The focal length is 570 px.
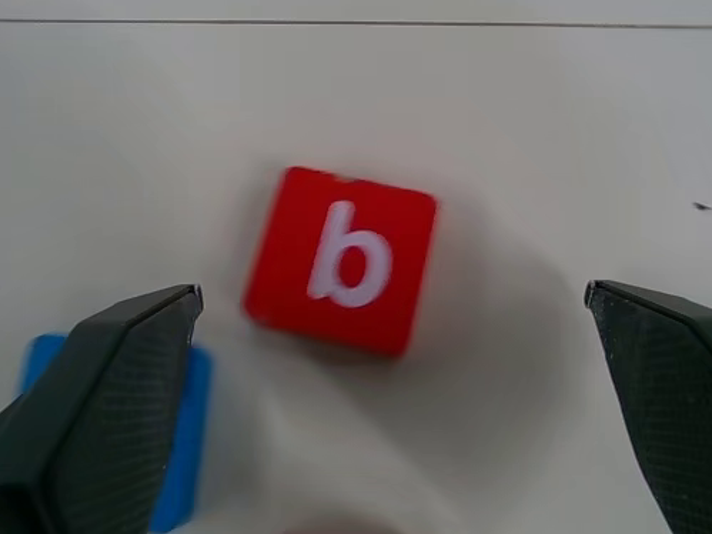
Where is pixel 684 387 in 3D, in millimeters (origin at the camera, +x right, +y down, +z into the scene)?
(43, 16, 72)

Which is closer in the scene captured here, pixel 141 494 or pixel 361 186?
pixel 141 494

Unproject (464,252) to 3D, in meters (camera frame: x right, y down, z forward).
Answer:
(0.023, -0.003, 0.117)

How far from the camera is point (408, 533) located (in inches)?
4.01

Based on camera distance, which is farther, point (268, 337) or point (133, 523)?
point (268, 337)

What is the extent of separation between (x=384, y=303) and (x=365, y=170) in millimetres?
36

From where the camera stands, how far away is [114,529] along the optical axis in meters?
0.069

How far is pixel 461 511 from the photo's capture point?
0.102 metres

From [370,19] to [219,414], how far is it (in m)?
0.101

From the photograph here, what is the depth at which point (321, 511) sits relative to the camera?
10.4 cm

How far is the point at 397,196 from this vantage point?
0.352 ft

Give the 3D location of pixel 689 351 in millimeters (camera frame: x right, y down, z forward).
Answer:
(43, 11, 71)

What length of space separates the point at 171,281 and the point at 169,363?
3.5 centimetres

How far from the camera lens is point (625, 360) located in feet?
0.293

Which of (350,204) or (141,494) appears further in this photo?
(350,204)

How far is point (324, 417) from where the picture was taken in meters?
0.109

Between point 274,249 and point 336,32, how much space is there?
66mm

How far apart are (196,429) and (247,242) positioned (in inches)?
1.54

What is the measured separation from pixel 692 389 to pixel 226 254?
0.289 ft

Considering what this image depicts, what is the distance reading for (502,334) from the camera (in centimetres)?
11.0

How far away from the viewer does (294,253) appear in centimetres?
10.6
